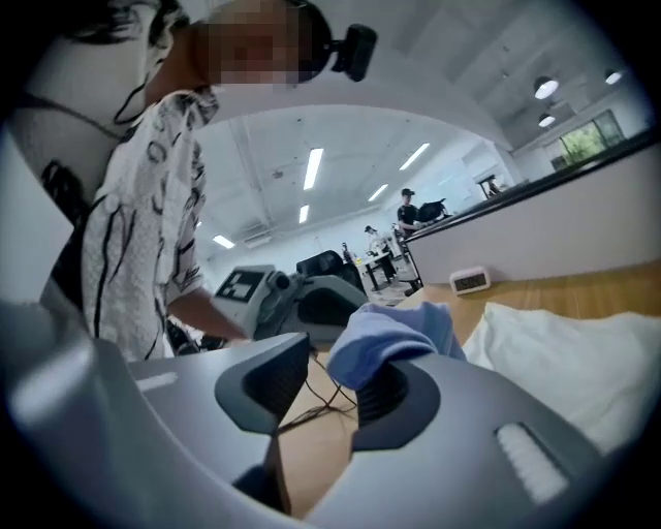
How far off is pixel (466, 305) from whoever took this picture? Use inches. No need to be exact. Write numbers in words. Fifteen inches
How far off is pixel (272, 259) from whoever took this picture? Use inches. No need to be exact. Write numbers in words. Two hundred three inches
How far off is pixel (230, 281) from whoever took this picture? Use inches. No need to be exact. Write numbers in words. Seven inches
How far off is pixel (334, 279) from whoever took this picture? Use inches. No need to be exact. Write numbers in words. Seven inches
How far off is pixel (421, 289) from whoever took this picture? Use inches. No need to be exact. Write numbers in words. Twenty-seven inches
